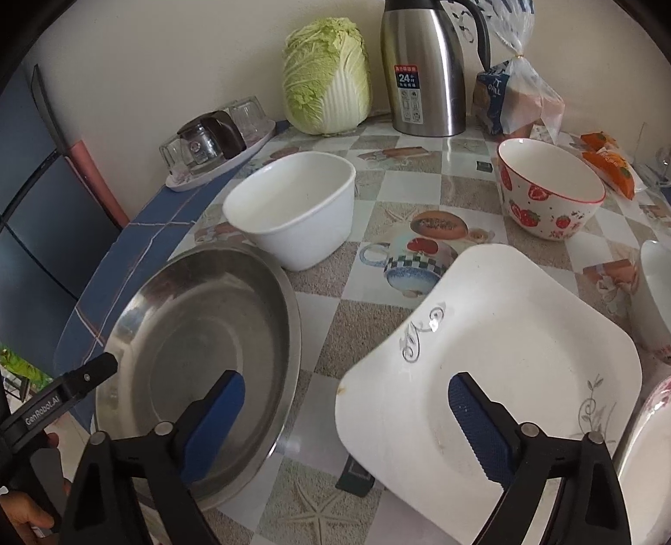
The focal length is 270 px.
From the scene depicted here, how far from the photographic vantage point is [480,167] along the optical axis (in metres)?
0.280

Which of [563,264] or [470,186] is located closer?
[563,264]

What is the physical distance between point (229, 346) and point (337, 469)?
128 millimetres

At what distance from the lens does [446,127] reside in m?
0.343

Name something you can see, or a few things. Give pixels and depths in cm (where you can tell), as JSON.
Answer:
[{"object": "strawberry bowl", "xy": [547, 194], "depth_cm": 14.9}, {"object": "white bowl", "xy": [295, 207]}, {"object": "flowered plate", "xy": [652, 459]}, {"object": "table", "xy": [339, 333], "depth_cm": 18.7}, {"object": "square white plate", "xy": [505, 363], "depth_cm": 13.6}]

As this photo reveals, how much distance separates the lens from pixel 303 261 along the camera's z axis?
0.731ft

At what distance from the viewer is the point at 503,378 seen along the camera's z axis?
0.429ft

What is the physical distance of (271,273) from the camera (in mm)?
194

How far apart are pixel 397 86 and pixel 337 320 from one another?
35.1 centimetres

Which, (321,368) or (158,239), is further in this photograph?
(158,239)

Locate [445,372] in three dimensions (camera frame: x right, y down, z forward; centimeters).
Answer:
(6.7, 6.0, 14.4)

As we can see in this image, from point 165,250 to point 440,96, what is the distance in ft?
1.479

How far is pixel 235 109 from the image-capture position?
458 millimetres

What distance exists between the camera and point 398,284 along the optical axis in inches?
7.95

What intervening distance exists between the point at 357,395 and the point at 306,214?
12.0 cm

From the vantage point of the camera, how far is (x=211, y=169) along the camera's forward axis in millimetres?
442

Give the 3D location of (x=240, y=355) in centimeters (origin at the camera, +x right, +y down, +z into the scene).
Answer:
(-7.5, 6.4, 19.3)

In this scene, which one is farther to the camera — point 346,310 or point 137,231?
point 137,231
